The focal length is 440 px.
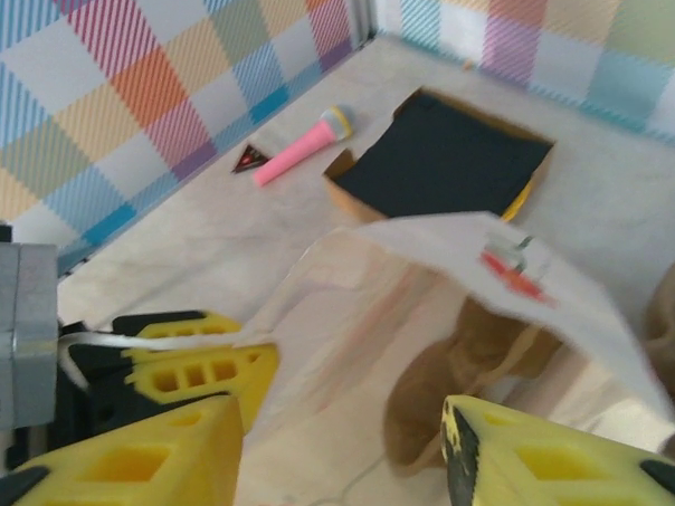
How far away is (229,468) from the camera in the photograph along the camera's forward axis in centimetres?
8.6

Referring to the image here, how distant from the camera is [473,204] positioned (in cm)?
52.0

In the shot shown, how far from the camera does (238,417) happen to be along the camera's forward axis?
3.69 inches

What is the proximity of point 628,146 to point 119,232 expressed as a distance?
766mm

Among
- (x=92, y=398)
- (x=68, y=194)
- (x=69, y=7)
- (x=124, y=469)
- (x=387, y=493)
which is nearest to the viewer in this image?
(x=124, y=469)

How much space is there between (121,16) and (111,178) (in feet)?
0.756

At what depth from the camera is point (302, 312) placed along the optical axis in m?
0.199

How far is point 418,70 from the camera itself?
738 mm

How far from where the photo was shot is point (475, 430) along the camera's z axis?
0.074 meters

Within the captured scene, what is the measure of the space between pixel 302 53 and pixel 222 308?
50.8 centimetres

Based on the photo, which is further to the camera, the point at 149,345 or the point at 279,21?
the point at 279,21

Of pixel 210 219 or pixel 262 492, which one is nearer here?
pixel 262 492

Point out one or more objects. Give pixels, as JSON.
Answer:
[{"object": "bag", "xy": [351, 318]}]

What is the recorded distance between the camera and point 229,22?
0.667 metres

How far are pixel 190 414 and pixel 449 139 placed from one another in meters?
0.559

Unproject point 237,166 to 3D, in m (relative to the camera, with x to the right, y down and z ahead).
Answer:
(-0.155, -0.133, 0.678)

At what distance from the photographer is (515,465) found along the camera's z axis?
6.3 cm

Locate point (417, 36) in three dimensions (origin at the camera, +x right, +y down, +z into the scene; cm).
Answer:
(14.4, -39.2, 78.9)
